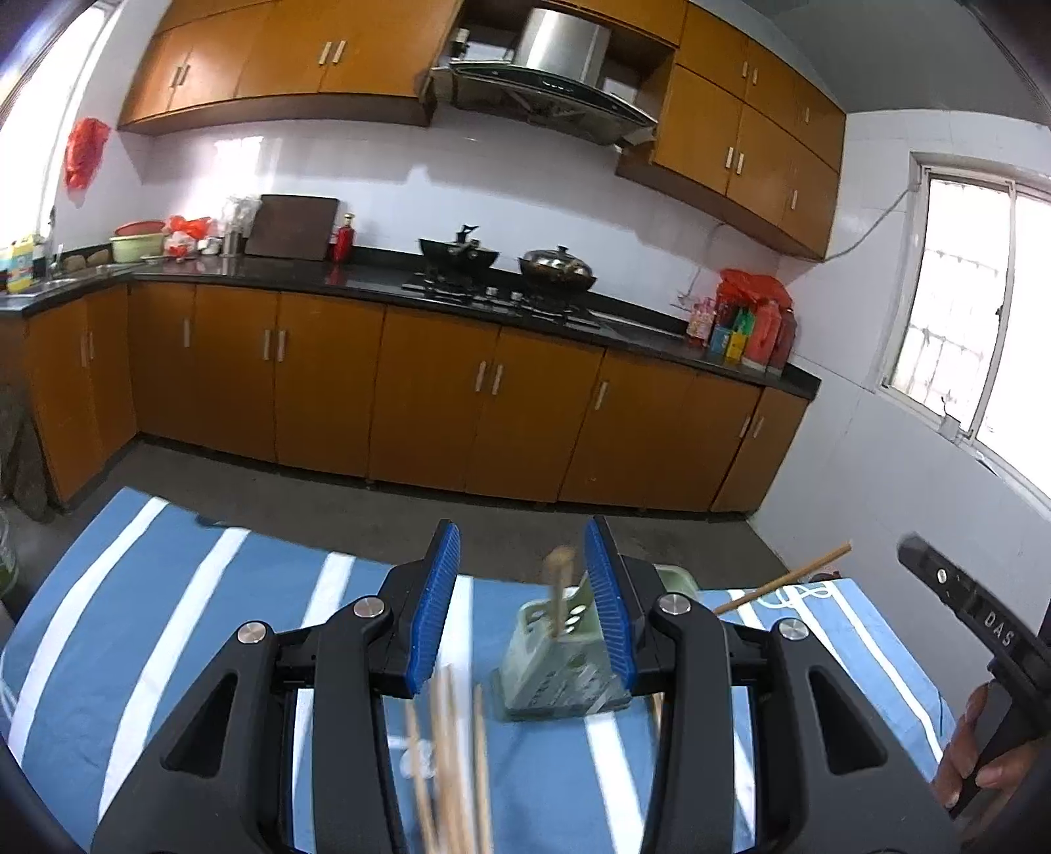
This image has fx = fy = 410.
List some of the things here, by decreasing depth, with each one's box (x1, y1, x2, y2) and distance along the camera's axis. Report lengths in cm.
1. wooden kitchen cabinet: [645, 372, 761, 512]; 168.0 cm
2. wooden kitchen cabinet: [712, 388, 807, 512]; 165.7 cm
3. red bottle: [332, 213, 355, 263]; 151.2 cm
4. wooden kitchen cabinet: [560, 350, 692, 508]; 150.4 cm
5. wooden kitchen cabinet: [780, 140, 839, 257]; 145.1 cm
6. silver lidded pot: [519, 246, 596, 293]; 143.4 cm
7. dark cutting board: [245, 194, 339, 261]; 142.8 cm
8. wooden kitchen cabinet: [466, 328, 603, 503]; 141.7 cm
9. black gas stove: [402, 269, 601, 329]; 139.8 cm
10. wooden kitchen cabinet: [368, 308, 499, 491]; 133.2 cm
11. wooden kitchen cabinet: [652, 66, 742, 194]; 122.8 cm
12. wooden kitchen cabinet: [275, 293, 384, 476]; 122.5 cm
13. wooden kitchen cabinet: [192, 284, 278, 462]; 114.0 cm
14. light green plastic holder: [493, 565, 698, 721]; 24.5 cm

